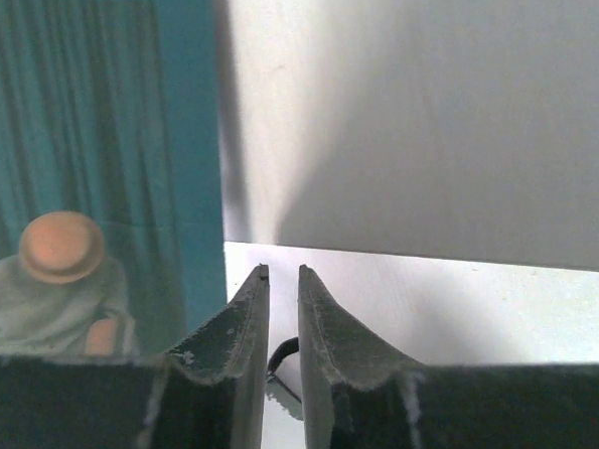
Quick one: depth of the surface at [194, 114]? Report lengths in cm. I'd say 15.0 centimeters.
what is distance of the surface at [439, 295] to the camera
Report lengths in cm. The camera is 18.4 centimeters from the surface at [439, 295].
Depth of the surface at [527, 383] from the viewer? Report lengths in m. I'd estimate 0.033 meters.
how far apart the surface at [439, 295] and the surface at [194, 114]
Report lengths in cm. Estimated: 12.2 centimeters.
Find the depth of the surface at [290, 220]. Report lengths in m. About 0.142 meters from the camera.
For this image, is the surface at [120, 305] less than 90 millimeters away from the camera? Nope.
